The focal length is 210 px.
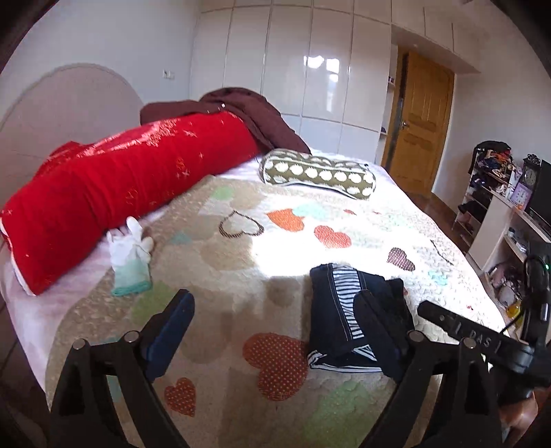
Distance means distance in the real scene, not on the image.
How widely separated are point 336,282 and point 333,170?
50.1 cm

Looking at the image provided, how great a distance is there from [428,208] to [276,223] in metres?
2.788

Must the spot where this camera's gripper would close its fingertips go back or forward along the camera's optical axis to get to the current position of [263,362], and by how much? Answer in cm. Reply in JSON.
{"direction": "forward", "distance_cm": 9.3}

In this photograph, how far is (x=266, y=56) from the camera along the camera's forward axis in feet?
5.186

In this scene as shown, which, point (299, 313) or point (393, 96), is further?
point (393, 96)

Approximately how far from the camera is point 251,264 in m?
0.373

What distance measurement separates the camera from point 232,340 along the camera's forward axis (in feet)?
0.807

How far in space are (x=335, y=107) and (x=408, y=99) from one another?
4.021 feet

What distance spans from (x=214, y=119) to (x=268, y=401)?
79.1 cm

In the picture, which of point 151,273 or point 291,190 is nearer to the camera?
point 151,273

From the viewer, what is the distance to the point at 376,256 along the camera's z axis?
16.68 inches

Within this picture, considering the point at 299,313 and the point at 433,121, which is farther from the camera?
the point at 433,121

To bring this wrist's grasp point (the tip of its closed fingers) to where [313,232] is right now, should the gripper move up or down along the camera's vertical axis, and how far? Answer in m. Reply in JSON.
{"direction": "up", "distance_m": 0.033}

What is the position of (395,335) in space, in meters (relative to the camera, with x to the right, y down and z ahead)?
(0.051, 0.043, 0.071)

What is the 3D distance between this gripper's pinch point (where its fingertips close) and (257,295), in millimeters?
196

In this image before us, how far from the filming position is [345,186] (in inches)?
26.67

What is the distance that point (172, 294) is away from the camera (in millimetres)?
293

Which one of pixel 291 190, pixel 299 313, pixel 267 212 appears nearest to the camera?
pixel 299 313

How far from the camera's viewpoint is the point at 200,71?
173.4 centimetres

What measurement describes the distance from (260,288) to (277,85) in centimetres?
210.1

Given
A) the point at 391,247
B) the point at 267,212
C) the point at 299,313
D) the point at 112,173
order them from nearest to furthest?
1. the point at 299,313
2. the point at 112,173
3. the point at 391,247
4. the point at 267,212

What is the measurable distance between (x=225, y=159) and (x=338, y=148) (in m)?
1.636

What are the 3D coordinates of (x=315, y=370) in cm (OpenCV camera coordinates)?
(5.1, 16.8, 21.5)

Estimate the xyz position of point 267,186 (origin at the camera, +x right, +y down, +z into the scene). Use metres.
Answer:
(-0.022, -0.147, 0.683)

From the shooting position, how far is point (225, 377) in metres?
0.199

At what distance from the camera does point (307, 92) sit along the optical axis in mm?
1744

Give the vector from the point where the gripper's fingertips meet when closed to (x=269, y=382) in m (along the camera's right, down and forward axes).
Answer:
(-0.004, 0.138, 0.070)
